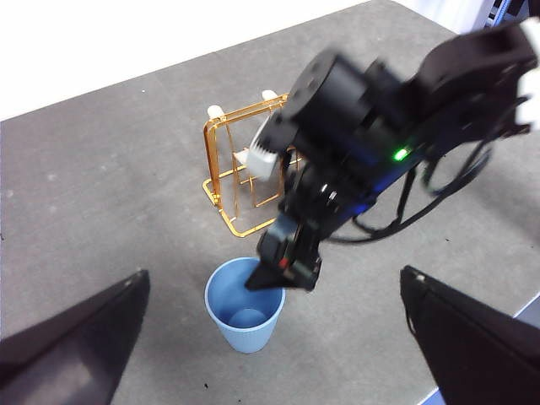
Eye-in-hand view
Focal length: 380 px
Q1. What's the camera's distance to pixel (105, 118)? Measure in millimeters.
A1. 738 mm

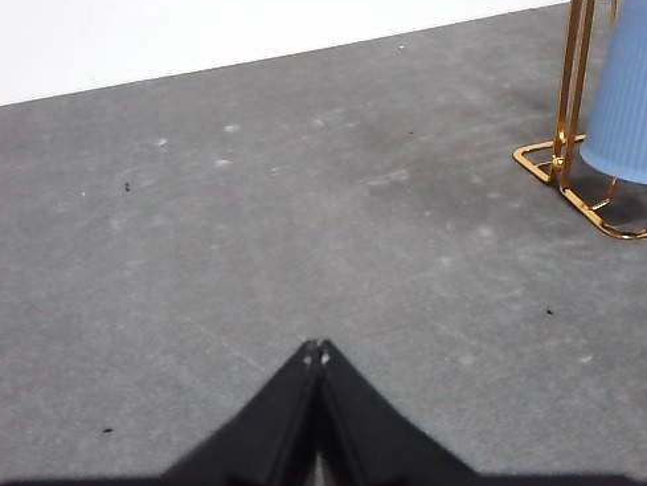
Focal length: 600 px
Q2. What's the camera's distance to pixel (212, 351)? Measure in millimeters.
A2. 313 mm

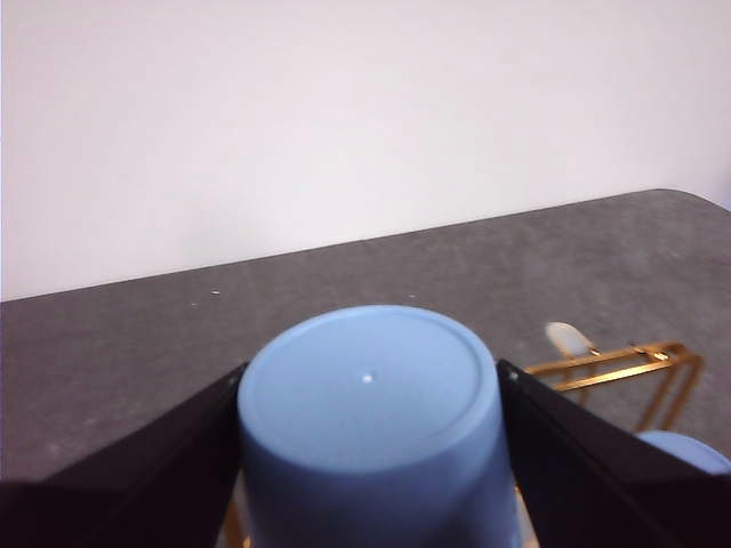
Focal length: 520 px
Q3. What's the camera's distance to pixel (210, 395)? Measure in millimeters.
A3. 111 mm

